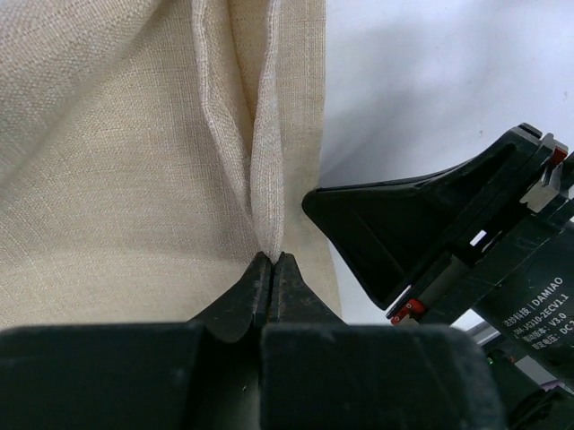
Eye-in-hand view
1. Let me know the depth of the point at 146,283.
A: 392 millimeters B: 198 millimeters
B
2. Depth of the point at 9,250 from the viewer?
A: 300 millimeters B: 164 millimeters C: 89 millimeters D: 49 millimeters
B
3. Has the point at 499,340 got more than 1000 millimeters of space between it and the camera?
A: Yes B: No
B
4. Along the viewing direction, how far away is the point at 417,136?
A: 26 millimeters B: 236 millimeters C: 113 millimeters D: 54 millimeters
B
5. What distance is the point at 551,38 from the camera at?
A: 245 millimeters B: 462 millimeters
A
